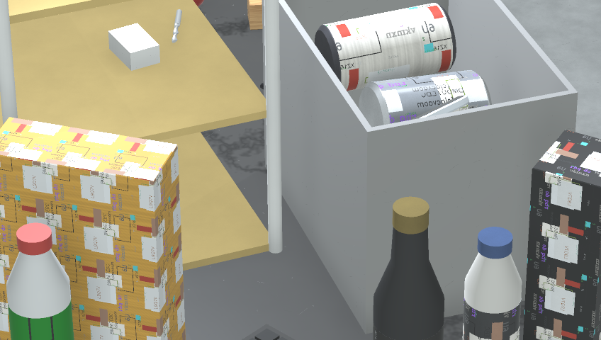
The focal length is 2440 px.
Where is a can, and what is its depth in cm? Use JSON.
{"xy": [388, 45], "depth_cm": 227.9}
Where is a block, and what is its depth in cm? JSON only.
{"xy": [134, 47], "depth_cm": 233.0}
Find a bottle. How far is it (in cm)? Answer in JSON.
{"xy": [409, 280], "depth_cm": 202.3}
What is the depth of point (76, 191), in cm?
209.3
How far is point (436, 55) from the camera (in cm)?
229.6
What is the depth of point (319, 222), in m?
2.322
